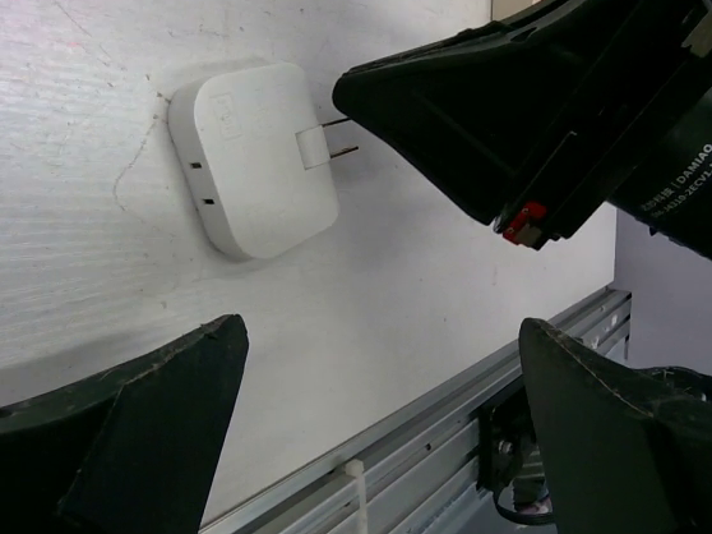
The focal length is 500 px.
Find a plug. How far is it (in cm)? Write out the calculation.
Pixel: (255, 159)
Opposite edges: (223, 61), (285, 251)
Size in pixels = √((285 − 223)² + (251 − 61)²) = 200 px
True size ≈ 7.2 cm
Distance from the camera = focal length × true size ÷ size in pixels = 500 × 7.2 ÷ 200 = 18.0 cm
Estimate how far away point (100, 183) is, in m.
0.151
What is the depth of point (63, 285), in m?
0.146
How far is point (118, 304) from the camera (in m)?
0.159
